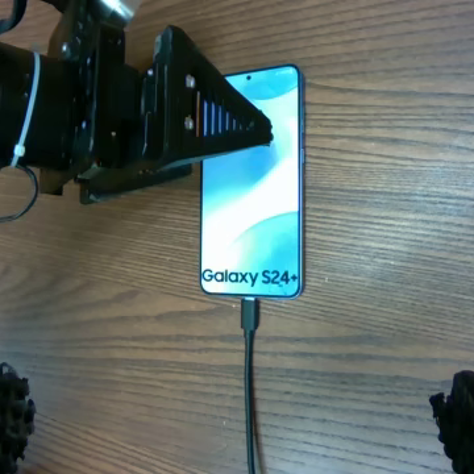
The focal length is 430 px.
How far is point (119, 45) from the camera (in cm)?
19.8
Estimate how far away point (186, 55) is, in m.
0.20
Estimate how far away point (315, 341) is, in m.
0.28
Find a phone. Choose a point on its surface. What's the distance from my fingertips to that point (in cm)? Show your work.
Where the fingertips would meet: at (242, 392), depth ≈ 9.5 cm
Phone: at (252, 178), depth ≈ 29.8 cm
Forward = object depth - fingertip depth = 29.8 - 9.5 = 20.3 cm
Right of the fingertips ≈ 0.6 cm
Down from the fingertips ≈ -7.4 cm
Total distance = √(forward² + right² + down²) = √(20.3² + 0.6² + (-7.4)²) = 21.6 cm
